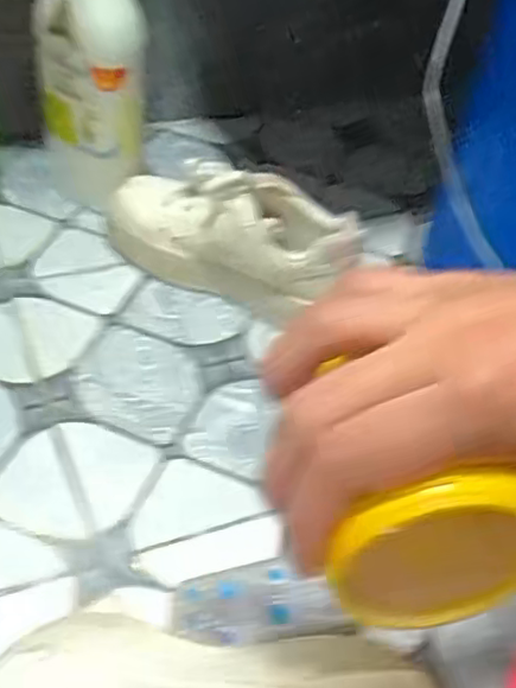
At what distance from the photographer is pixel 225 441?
55.1 cm

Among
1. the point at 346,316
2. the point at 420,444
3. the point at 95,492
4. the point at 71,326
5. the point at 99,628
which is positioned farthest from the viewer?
the point at 71,326

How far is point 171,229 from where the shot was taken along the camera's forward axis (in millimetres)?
647

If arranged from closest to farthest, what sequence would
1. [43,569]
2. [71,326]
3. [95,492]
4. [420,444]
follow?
[420,444]
[43,569]
[95,492]
[71,326]

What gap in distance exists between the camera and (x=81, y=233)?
0.714m

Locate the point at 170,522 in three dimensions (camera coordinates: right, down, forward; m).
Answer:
(-0.062, 0.125, 0.488)

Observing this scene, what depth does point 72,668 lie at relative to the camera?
11.34 inches

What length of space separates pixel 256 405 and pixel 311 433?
0.398m

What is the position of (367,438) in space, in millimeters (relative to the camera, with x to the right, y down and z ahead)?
(27, 23, 175)

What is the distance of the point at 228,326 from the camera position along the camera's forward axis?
64.4 cm

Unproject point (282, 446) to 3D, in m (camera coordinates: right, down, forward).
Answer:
(0.007, 0.027, 0.188)

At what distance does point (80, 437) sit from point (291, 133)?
0.511m

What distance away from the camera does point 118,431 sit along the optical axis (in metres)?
0.542

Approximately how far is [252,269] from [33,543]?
0.977ft

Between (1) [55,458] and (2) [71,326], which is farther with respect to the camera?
(2) [71,326]

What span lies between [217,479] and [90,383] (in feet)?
0.453

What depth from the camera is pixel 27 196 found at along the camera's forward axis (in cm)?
74.9

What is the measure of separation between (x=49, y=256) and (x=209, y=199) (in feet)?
0.575

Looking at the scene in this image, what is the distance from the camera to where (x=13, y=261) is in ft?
2.268

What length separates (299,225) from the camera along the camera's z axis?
0.643 meters

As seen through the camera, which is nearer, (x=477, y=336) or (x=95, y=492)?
(x=477, y=336)

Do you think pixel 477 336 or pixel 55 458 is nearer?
pixel 477 336

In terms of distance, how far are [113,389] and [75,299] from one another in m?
0.116
